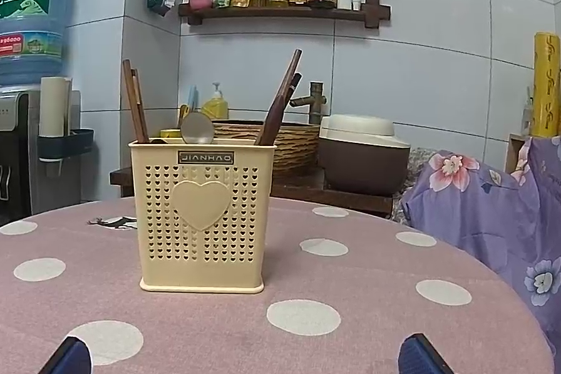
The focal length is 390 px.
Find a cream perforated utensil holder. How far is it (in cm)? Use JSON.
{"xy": [200, 196], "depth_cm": 36.3}
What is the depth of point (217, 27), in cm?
130.9
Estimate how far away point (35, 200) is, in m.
0.98
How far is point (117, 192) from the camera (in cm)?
115.8
